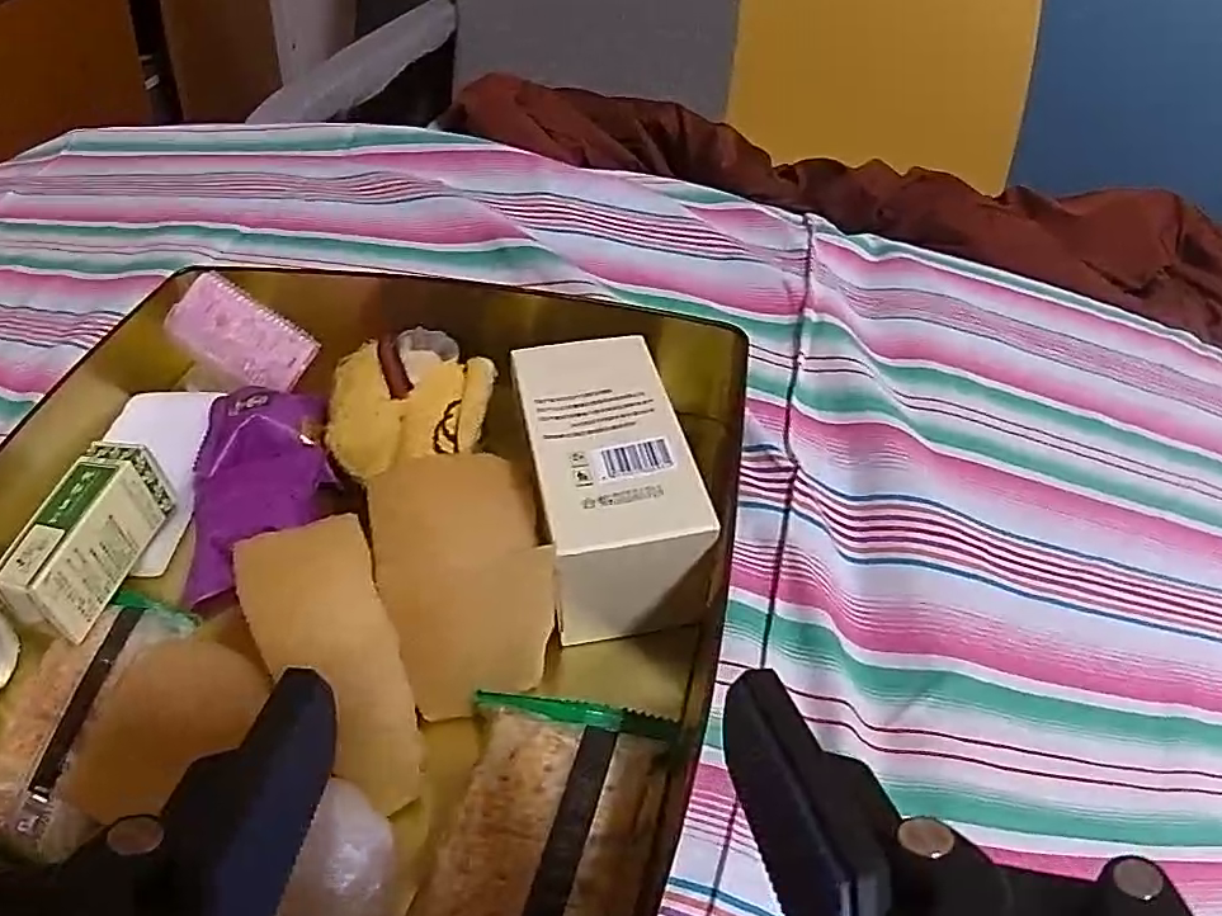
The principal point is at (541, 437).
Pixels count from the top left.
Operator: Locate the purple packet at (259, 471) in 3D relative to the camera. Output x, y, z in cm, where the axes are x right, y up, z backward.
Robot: (-9.9, 0.1, -27.9)
